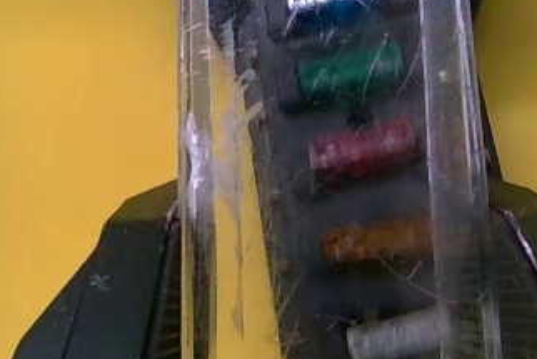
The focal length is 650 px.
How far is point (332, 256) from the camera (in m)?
0.101
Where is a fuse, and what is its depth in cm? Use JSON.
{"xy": [362, 152], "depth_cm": 10.1}
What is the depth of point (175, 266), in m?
0.073
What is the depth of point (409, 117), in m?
0.100
